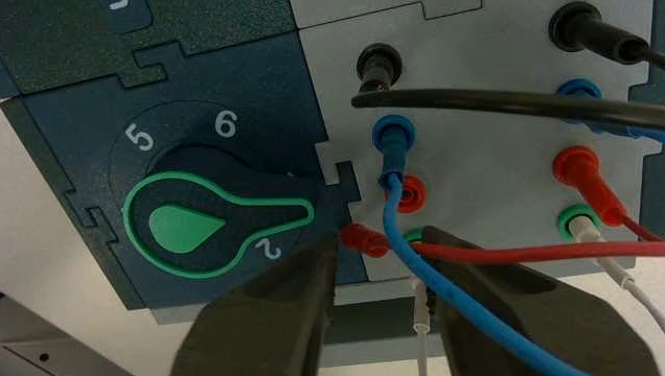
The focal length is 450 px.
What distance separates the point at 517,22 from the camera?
0.402 feet

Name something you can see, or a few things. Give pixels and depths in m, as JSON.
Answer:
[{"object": "box", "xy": [480, 50], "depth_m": 0.128}]

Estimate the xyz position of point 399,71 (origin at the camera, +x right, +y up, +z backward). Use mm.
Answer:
(20, 35, -132)

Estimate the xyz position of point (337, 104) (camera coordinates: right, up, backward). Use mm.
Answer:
(2, 27, -141)

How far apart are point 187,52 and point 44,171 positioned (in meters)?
0.08

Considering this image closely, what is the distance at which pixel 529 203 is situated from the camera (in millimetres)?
151

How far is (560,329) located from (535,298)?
11 millimetres

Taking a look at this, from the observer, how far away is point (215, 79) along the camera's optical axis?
0.14 m

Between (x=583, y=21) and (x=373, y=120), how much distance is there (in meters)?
0.07

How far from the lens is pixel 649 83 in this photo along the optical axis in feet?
0.41

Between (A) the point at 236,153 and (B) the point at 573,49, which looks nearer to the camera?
(B) the point at 573,49

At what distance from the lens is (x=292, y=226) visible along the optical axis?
0.14m

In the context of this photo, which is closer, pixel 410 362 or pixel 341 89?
pixel 341 89

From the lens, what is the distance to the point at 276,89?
0.464ft

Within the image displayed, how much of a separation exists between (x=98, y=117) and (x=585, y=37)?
152 millimetres

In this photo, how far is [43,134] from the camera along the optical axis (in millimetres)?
160

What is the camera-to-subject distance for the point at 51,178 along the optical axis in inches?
6.66

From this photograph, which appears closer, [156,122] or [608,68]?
[608,68]
